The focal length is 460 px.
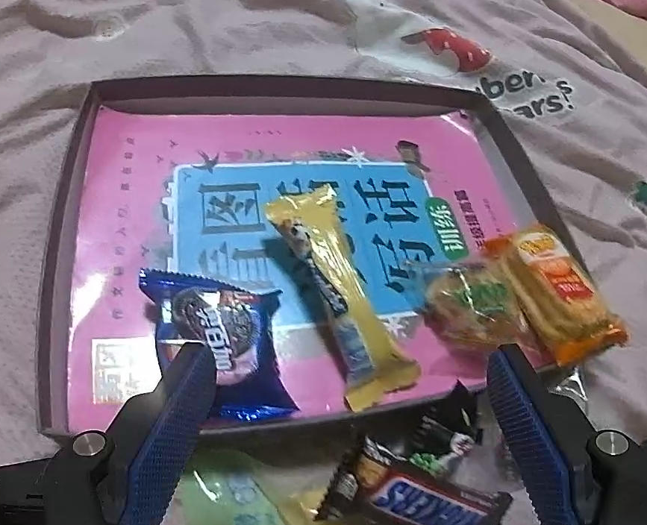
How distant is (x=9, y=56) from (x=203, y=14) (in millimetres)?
175

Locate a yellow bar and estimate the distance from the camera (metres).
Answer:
(343, 301), 0.213 metres

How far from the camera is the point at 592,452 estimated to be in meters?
0.070

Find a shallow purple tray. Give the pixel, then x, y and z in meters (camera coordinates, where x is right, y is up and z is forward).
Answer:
(61, 241), at (-0.136, 0.008, 0.212)

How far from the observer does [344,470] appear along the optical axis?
6.19 inches

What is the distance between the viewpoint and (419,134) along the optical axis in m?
0.333

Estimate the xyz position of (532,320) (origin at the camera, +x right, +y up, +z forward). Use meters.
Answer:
(0.115, -0.034, 0.236)

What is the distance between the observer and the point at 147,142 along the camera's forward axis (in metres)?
0.278

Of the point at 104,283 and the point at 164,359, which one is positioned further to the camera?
the point at 104,283

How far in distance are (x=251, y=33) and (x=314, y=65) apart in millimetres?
67

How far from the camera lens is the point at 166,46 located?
333 mm

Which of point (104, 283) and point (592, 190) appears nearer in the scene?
point (104, 283)

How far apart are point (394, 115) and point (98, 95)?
21.8 cm

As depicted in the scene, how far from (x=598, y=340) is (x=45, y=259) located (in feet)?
0.927

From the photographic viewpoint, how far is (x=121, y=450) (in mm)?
76

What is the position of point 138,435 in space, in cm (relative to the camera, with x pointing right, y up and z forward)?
(-3.6, -3.4, 8.1)

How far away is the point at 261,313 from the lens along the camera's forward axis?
0.209m

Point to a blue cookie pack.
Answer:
(216, 346)

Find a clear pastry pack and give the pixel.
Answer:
(470, 309)

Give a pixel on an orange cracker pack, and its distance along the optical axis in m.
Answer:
(560, 294), 0.228 m

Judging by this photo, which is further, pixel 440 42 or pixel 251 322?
pixel 440 42

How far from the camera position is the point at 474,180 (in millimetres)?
316
